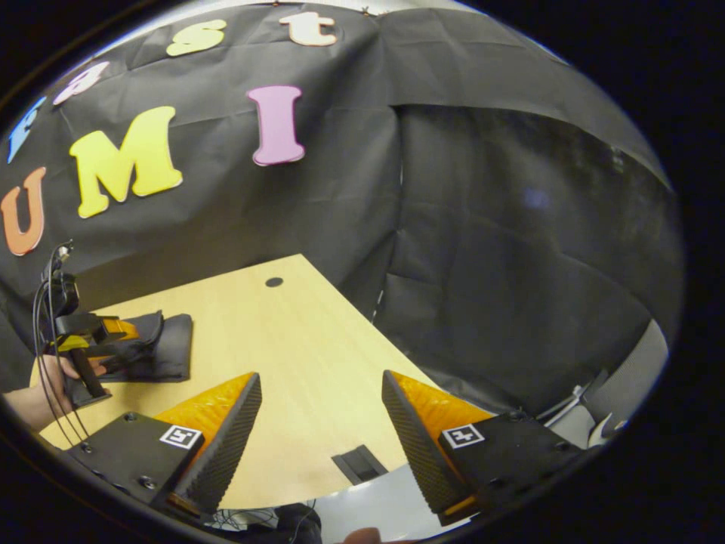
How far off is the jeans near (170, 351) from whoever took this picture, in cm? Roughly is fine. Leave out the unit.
37

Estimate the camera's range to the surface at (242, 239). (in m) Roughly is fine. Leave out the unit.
0.72

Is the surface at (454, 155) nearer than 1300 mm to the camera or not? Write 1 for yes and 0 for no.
1

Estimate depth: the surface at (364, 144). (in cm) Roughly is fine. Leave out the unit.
77

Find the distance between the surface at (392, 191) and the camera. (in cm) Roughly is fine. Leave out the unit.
90

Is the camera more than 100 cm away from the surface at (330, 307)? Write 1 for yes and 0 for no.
0

